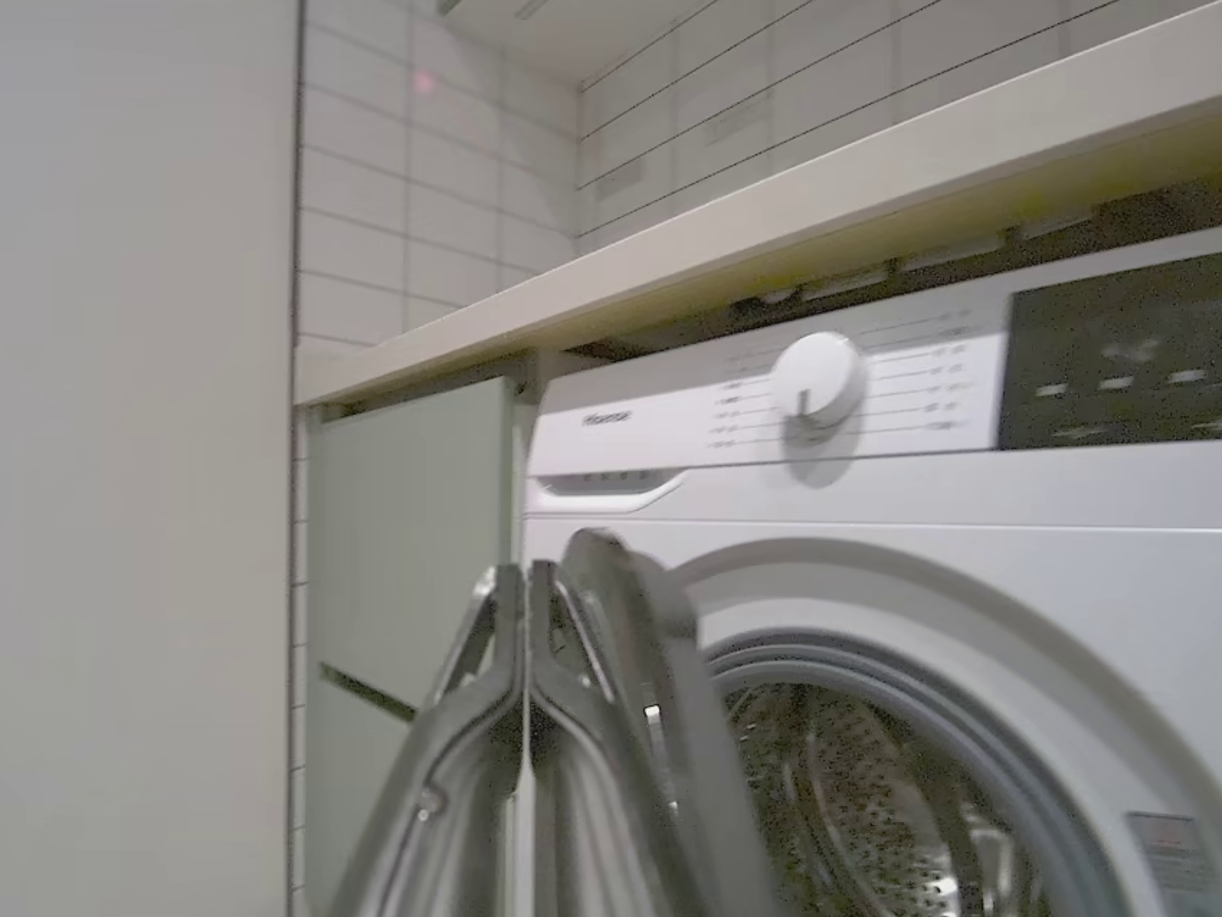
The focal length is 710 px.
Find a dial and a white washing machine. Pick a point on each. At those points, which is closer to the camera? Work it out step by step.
Dial: pixel (819, 372), depth ≈ 43.6 cm
White washing machine: pixel (1037, 501), depth ≈ 34.9 cm
Comparison: 34.9 < 43.6
Closer: white washing machine
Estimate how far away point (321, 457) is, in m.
1.155
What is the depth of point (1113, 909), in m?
0.305
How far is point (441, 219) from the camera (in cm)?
125.2
